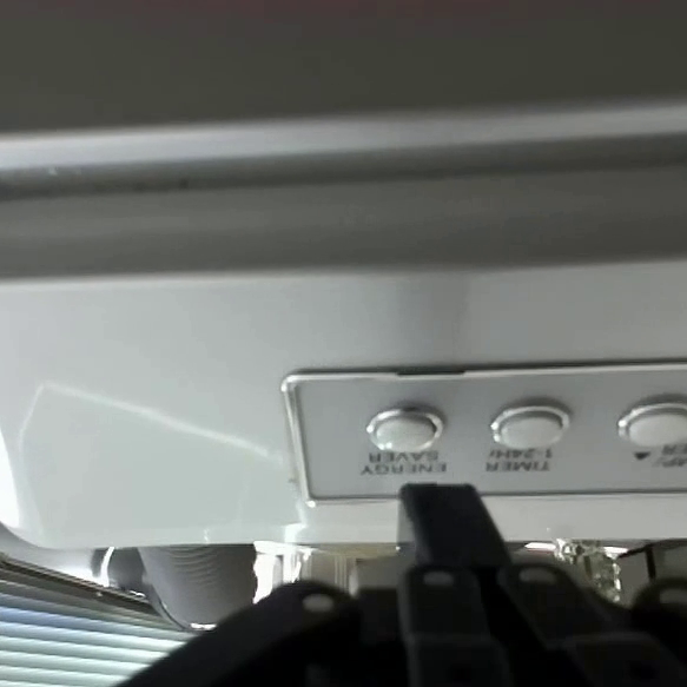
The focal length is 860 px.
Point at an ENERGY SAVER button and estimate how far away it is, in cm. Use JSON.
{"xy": [405, 433], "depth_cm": 18.2}
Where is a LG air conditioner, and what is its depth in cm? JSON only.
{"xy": [141, 395], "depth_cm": 17.8}
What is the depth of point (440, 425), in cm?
18.0
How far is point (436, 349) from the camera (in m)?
0.164
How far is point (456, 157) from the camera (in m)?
0.144
